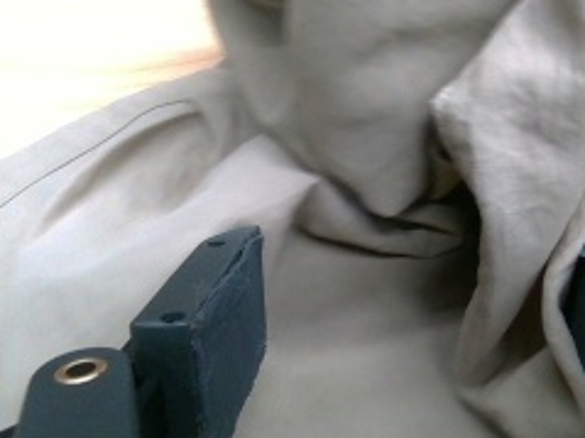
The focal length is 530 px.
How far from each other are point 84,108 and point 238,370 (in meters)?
0.121

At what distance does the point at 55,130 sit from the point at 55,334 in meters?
0.077

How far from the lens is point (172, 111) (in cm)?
16.9

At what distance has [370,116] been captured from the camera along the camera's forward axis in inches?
3.90

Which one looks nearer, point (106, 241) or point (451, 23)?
point (451, 23)

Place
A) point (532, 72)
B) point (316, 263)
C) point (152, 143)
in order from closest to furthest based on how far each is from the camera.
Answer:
1. point (532, 72)
2. point (316, 263)
3. point (152, 143)

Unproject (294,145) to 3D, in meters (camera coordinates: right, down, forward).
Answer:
(0.001, -0.017, 0.126)

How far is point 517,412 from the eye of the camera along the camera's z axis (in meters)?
0.091

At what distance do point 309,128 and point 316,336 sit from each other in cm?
4.3

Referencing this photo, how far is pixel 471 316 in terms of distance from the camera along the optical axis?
0.309 ft

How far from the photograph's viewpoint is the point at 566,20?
0.267 feet

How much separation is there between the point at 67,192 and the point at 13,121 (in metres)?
0.043

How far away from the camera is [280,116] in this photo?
13.0 centimetres

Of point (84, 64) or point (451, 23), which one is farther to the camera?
point (84, 64)

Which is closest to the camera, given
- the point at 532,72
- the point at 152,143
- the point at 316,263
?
the point at 532,72

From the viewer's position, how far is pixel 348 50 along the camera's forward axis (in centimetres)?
9.5

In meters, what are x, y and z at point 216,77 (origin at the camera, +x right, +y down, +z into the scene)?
(-0.024, -0.045, 0.177)

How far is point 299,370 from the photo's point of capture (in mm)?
105

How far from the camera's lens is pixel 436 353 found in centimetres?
10.9

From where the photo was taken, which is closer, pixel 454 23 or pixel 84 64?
pixel 454 23

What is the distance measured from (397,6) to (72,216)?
0.305 ft

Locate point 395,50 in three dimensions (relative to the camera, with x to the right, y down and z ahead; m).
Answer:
(0.019, -0.030, 0.094)

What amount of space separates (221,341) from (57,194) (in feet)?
0.279
